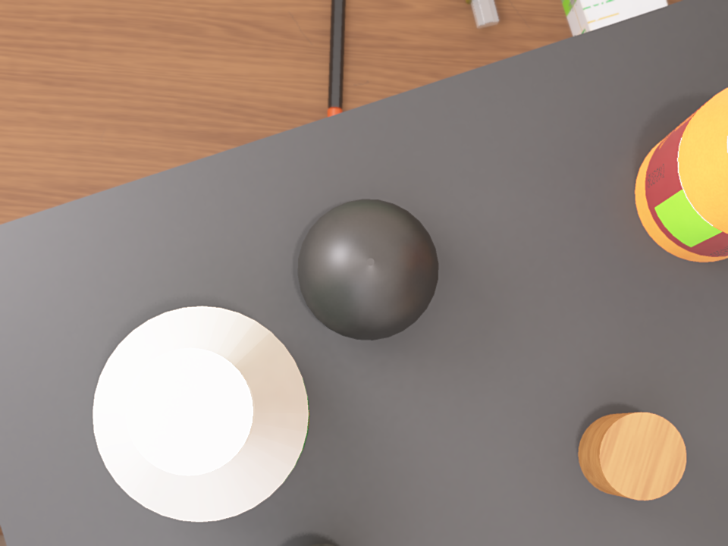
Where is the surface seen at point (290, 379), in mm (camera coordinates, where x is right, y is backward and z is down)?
(-19, -396, 27)

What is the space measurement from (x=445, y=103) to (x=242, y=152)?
0.220ft

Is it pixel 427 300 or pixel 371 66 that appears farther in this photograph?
pixel 371 66

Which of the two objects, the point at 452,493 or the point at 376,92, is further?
the point at 376,92

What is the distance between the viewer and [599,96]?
0.50m

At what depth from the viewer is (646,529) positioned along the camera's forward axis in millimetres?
483

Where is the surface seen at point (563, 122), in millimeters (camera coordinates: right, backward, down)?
(64, -495, -48)

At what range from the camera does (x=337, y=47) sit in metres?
0.85

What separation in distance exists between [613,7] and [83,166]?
29.9 centimetres

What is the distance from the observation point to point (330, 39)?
2.796 ft

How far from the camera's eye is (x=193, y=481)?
38.0 cm

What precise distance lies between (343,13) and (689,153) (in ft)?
1.49

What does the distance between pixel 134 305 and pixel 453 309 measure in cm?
10.1

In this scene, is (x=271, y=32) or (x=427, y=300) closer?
(x=427, y=300)

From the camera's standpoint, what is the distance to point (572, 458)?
1.588 feet

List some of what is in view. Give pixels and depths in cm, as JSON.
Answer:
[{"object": "ball", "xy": [368, 269], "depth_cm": 44.5}, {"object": "cylinder", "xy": [632, 455], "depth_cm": 44.8}]

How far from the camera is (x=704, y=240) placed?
1.490 ft

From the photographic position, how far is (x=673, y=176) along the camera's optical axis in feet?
1.45
